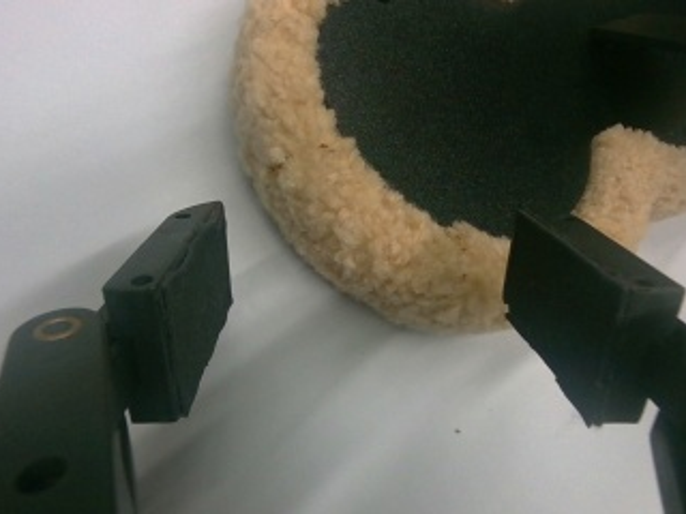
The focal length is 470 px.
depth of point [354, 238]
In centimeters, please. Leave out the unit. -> 11.2
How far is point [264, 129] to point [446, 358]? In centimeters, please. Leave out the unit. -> 8.3
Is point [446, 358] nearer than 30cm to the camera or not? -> yes
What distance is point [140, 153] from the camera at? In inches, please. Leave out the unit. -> 4.9
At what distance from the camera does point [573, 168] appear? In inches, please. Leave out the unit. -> 5.9
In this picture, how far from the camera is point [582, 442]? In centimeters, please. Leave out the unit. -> 14.5
